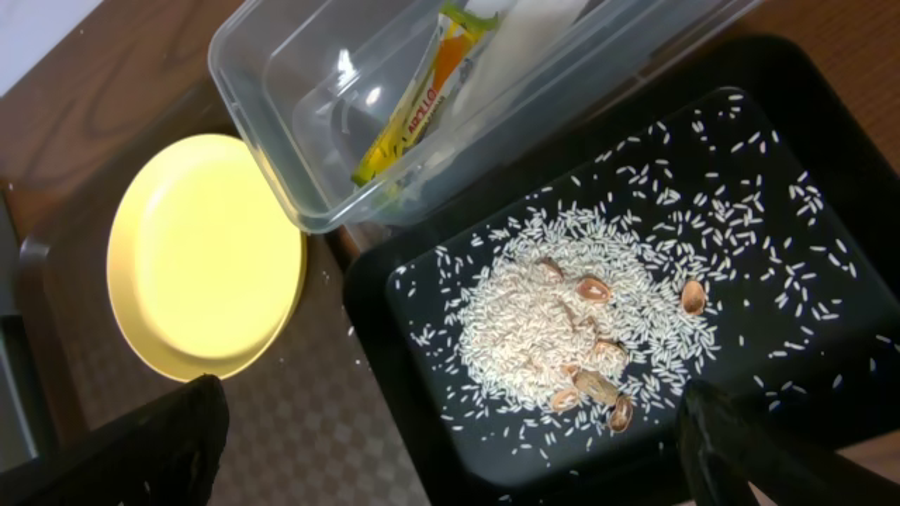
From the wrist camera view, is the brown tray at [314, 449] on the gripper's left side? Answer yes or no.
yes
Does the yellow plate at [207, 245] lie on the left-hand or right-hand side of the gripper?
left
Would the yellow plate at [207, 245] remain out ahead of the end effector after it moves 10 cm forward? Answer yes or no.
yes
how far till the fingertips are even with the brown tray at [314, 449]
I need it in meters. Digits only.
0.159
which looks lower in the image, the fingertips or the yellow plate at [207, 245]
the fingertips
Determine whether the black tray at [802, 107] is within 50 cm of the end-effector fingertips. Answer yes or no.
yes
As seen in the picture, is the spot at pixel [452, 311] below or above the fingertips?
above
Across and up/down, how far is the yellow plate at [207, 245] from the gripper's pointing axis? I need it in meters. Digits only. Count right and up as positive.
(-0.189, -0.073)
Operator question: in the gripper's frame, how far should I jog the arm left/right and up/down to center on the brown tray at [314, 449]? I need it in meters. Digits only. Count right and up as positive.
(-0.093, -0.187)
